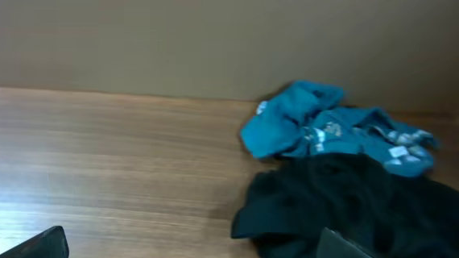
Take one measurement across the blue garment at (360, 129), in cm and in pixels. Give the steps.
Real size ~ 33.1 cm
Edges: (254, 116), (433, 138)
Apparent size = sqrt((433 - 254)**2 + (138 - 116)**2) = 180 px
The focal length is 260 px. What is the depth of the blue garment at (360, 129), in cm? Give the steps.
Distance = focal length * real size / apparent size = 260 * 33.1 / 180 = 47.8 cm
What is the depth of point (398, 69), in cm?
45.2
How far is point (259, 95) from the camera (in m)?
0.516
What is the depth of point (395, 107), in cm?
53.4
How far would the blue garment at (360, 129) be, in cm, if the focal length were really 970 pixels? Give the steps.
Distance = focal length * real size / apparent size = 970 * 33.1 / 180 = 178.4 cm
